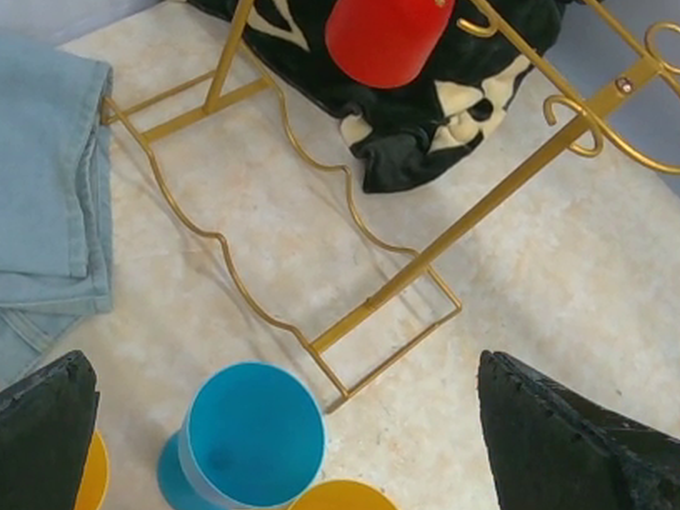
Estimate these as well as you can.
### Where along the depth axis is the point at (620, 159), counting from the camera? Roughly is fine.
approx. 833 mm

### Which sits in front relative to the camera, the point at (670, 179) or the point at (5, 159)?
the point at (5, 159)

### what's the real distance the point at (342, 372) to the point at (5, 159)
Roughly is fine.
approx. 338 mm

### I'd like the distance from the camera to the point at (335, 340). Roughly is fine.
approx. 539 mm

